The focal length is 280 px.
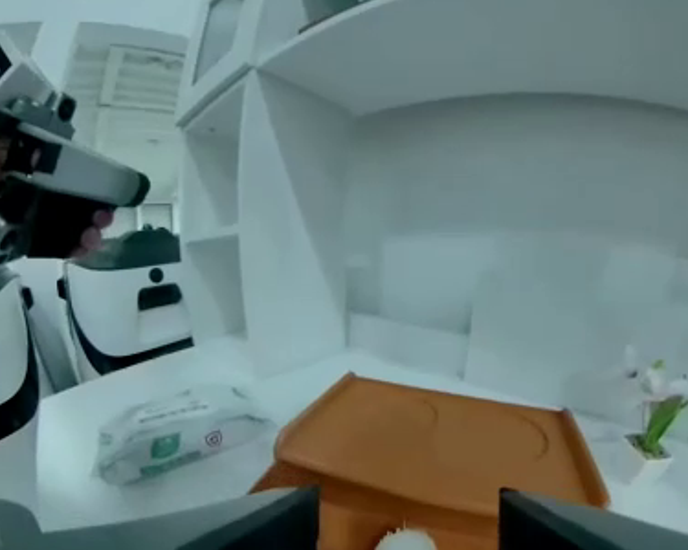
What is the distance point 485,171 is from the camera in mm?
470

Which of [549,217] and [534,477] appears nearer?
[534,477]

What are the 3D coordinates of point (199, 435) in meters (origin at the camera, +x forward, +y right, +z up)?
(0.254, -0.161, -0.157)

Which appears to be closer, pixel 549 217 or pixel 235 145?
pixel 549 217

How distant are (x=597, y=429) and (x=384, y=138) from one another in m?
0.696

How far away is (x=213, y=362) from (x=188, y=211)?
332 mm

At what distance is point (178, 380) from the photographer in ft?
1.551

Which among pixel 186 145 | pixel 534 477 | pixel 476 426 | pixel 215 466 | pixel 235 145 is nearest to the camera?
pixel 534 477

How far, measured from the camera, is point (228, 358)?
0.566 m

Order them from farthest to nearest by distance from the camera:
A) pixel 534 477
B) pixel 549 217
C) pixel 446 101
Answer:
1. pixel 446 101
2. pixel 549 217
3. pixel 534 477

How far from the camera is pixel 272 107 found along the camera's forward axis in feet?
1.457

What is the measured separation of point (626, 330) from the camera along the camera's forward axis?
0.257 metres

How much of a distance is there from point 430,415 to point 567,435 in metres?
0.133

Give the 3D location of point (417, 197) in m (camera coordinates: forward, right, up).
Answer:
(0.572, 0.147, 0.167)

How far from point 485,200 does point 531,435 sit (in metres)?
0.420

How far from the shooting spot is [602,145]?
1.061 ft

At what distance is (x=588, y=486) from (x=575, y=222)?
41.1 centimetres

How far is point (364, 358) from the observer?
559 mm

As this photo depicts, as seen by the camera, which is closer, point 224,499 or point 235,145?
point 224,499

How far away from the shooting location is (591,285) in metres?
0.343

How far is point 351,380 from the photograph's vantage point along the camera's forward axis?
29.2cm

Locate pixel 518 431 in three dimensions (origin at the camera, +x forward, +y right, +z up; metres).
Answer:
(0.186, 0.153, -0.136)

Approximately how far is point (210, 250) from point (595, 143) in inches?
30.90
